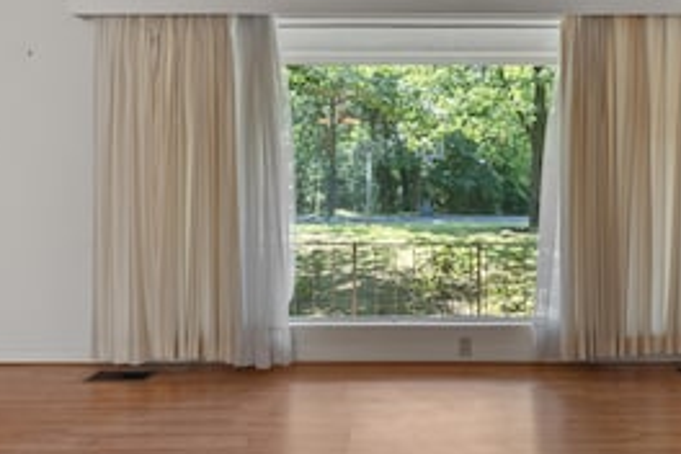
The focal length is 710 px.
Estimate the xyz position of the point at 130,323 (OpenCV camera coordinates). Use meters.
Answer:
(-1.19, 0.54, 4.34)

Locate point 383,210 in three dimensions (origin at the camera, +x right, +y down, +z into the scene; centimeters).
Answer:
(30, -12, 455)

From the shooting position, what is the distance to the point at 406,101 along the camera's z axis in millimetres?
4442

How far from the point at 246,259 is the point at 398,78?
1446 millimetres

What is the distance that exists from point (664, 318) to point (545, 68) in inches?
65.1

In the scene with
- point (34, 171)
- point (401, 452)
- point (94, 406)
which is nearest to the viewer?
point (401, 452)

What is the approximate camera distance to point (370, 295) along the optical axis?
4.54 meters

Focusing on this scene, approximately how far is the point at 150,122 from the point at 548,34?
2.43 m

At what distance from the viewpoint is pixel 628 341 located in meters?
4.07

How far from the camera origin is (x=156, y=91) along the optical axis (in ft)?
14.0

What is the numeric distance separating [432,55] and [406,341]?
176 cm

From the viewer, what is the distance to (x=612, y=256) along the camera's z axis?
405 centimetres

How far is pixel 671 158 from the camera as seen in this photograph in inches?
156

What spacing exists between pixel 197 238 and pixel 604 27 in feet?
8.83

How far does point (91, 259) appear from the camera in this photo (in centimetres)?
446

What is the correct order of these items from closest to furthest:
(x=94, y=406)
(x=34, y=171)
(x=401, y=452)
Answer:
(x=401, y=452)
(x=94, y=406)
(x=34, y=171)

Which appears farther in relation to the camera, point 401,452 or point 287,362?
point 287,362

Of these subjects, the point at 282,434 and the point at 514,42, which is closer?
the point at 282,434

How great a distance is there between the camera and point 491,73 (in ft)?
14.2

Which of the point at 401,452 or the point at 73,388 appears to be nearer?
the point at 401,452

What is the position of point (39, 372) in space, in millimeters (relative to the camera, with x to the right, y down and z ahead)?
(-1696, 820, 4385)

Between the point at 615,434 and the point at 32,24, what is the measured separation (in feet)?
12.9

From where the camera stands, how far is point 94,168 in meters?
4.40
